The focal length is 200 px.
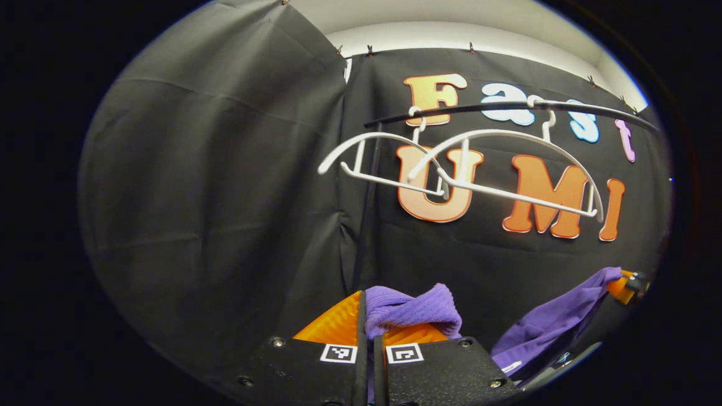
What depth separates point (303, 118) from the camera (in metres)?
0.68

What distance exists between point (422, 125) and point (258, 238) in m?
0.57

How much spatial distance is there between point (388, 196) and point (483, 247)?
0.44m

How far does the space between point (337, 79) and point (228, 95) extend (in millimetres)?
664

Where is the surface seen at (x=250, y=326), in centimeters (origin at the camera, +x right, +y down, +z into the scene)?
(-36.8, 45.7, 45.5)

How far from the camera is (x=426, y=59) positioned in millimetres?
692

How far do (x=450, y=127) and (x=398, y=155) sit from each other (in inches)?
10.08

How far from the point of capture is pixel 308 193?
76.1 centimetres

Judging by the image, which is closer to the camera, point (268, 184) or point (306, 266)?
point (268, 184)

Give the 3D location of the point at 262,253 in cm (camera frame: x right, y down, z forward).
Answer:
(-31.0, 18.0, 55.4)

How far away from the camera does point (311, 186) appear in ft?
2.54

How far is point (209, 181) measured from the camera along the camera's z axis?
381 mm

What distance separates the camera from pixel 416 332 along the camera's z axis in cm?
8.3

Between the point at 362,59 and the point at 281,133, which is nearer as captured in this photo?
the point at 281,133

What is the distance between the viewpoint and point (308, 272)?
30.05 inches

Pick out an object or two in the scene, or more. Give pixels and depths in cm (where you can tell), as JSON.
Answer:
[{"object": "purple knit garment", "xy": [411, 308]}, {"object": "dark rail", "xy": [504, 106], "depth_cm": 22.8}]

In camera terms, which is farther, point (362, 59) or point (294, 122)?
point (362, 59)

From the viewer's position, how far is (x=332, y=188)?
90.3cm
